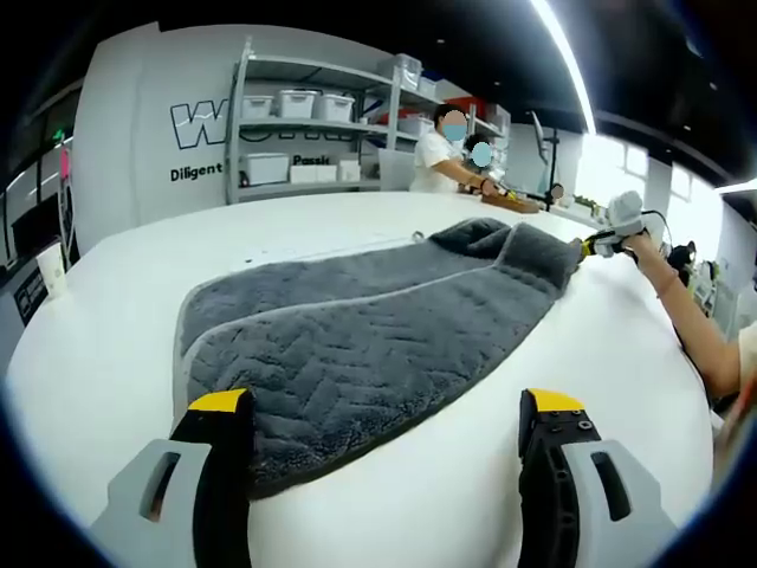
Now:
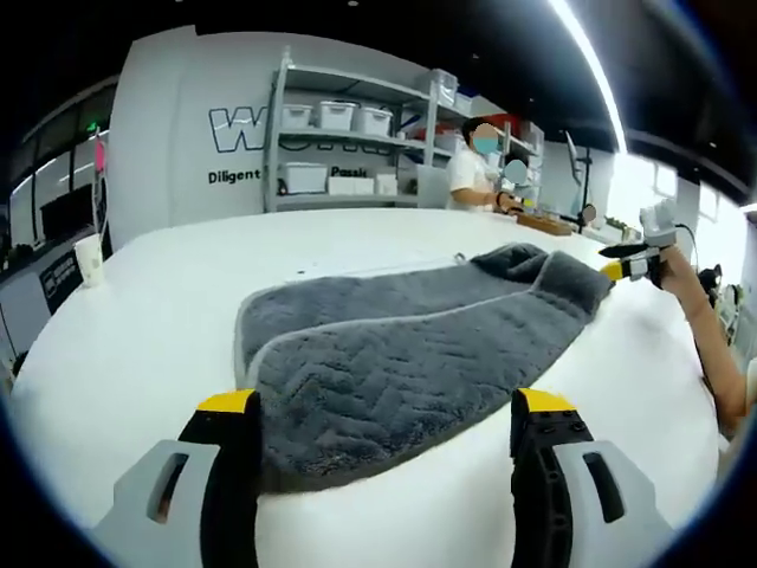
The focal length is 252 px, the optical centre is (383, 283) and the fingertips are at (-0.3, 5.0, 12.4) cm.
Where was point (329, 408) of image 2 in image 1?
[258, 407]
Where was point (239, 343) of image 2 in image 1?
[179, 339]
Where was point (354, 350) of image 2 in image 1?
[288, 340]
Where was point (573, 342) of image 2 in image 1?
[542, 319]
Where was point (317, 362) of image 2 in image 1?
[248, 356]
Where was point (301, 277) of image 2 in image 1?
[247, 266]
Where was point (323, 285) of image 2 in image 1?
[267, 272]
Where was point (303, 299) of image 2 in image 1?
[246, 288]
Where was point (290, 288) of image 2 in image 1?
[233, 277]
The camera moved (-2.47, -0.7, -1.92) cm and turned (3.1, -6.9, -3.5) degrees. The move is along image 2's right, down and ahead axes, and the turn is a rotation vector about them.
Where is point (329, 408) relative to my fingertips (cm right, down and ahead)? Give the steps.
Same point in image 1: (258, 407)
Lens distortion: too large to triangulate
Estimated depth ≈ 12.9 cm
Right of the camera ≈ -3.1 cm
Down from the camera ≈ 7.2 cm
Offset = (right, down, depth) - fingertips = (-3.1, 7.2, 12.9) - (-0.3, 5.0, 12.4) = (-2.8, 2.2, 0.5) cm
Between the fingers? no
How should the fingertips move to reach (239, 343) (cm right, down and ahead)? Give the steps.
Same point in image 1: (179, 339)
Lens distortion: too large to triangulate
Estimated depth ≈ 18.1 cm
Right of the camera ≈ -12.0 cm
Down from the camera ≈ 5.0 cm
Offset = (right, down, depth) - fingertips = (-12.0, 5.0, 18.1) - (-0.3, 5.0, 12.4) = (-11.7, 0.0, 5.7) cm
Between the fingers? no
